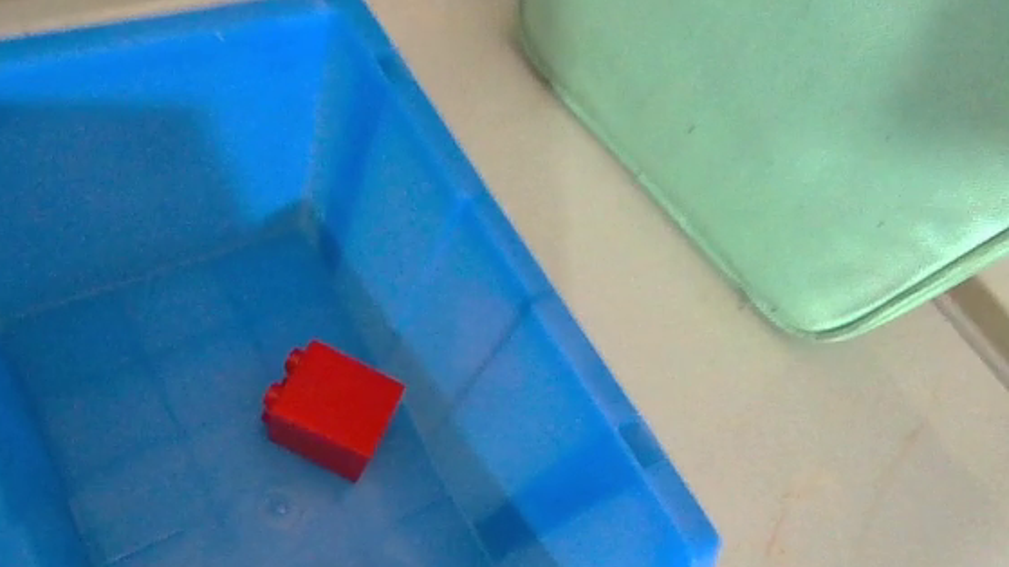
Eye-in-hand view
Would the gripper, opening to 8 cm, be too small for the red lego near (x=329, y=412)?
nope
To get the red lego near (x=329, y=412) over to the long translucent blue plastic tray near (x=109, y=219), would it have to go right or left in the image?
left
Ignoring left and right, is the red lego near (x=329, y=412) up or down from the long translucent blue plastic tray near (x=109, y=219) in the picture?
down
